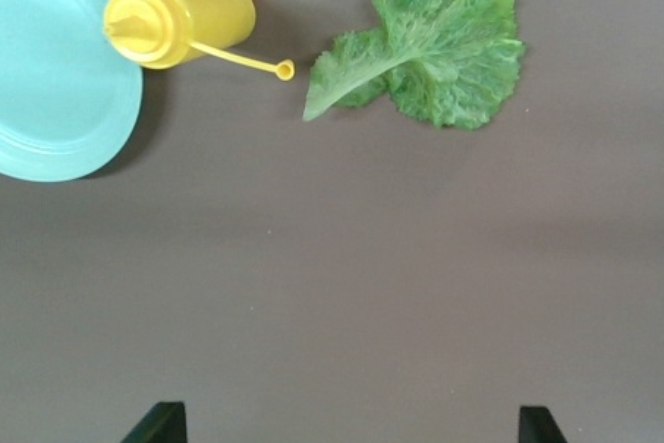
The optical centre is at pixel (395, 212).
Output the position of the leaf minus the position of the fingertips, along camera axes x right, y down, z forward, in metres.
(0.048, -0.178, 0.257)
